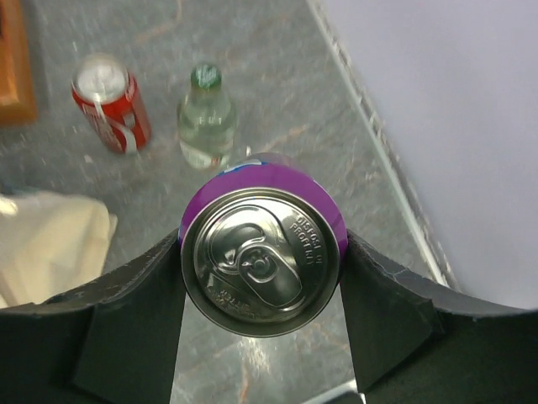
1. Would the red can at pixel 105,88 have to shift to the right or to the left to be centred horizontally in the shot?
Right.
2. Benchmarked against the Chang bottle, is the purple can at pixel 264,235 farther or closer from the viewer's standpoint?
Closer.
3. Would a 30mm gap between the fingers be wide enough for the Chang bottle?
No.
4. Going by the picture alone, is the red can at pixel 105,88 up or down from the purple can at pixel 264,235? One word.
Up.
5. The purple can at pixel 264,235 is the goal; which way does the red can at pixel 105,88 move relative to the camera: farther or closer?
Closer.
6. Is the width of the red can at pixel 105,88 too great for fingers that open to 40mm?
Yes.
